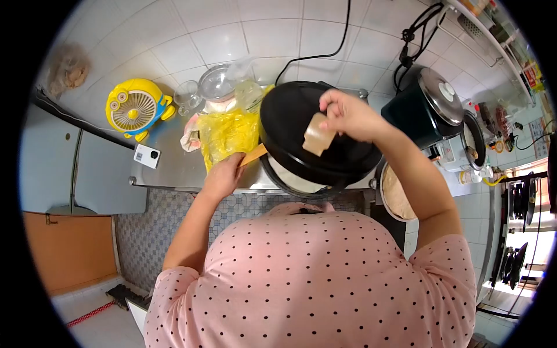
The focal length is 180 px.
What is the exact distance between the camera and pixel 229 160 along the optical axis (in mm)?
374

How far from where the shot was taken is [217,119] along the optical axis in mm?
504

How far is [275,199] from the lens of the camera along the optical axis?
137.0 centimetres

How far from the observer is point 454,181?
0.575 metres

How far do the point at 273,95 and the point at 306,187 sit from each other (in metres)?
0.268

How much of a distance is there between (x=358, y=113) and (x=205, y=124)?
17.49 inches

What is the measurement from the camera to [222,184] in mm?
356

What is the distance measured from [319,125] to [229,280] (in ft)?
0.910

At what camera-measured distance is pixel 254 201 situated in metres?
1.309

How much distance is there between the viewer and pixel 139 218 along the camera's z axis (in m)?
1.253

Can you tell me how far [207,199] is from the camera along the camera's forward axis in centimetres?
34.1

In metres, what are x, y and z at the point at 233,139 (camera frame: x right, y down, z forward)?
(-0.185, -0.112, 0.551)

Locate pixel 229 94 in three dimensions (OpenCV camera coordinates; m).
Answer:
(-0.181, -0.236, 0.470)

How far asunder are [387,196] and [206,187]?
0.527m

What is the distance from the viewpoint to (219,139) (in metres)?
0.525

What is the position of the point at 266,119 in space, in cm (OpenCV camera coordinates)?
(-4.8, -10.5, 33.1)

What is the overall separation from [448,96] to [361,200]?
1139 millimetres

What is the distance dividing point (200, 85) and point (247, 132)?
0.227 metres
